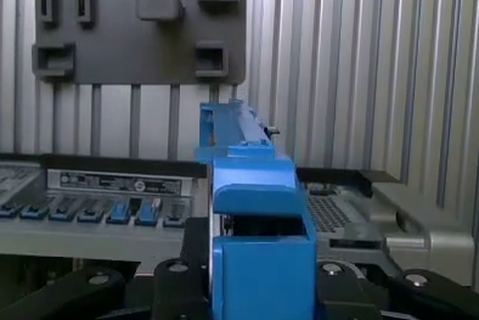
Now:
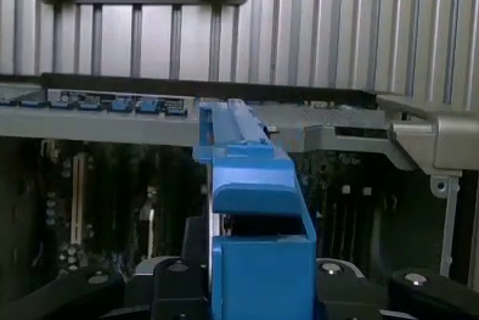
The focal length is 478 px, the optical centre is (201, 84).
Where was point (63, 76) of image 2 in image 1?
[63, 156]
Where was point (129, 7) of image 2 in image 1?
[128, 86]
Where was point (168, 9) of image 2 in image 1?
[166, 87]
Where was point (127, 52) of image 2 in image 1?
[126, 130]
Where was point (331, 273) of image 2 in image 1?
on the gripper
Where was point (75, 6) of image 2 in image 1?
[75, 85]
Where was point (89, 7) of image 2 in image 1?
[88, 86]
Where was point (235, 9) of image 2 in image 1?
[233, 87]
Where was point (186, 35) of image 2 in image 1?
[184, 112]
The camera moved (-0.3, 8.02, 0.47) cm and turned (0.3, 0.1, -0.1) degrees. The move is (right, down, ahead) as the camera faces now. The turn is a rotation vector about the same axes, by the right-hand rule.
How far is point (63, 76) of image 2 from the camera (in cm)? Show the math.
In image 1: (63, 156)
Lens distortion: small
With the camera's turn undone = (63, 156) rotated by (-0.3, -0.1, 0.1) degrees = (62, 158)
Shift in y = 158 - 76 = 82 px
Pixels from centre = 158 - 84 = 74 px
Depth = (focal length * move down - pixels from centre * move ahead) / shift = (478 * 8.02 - 74 * 0.47) / 82 = (3833.56 - 34.78) / 82 = 3798.78 / 82 = 46.3 cm
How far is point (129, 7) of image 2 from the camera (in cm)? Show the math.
In image 1: (128, 86)
Lens distortion: small
With the camera's turn undone = (128, 86) rotated by (-0.3, -0.1, 0.1) degrees = (127, 88)
Shift in y = 88 - 7 = 81 px
Pixels from centre = 88 - 84 = 4 px
Depth = (focal length * move down - pixels from centre * move ahead) / shift = (478 * 8.02 - 4 * 0.47) / 81 = (3833.56 - 1.88) / 81 = 3831.68 / 81 = 47.3 cm
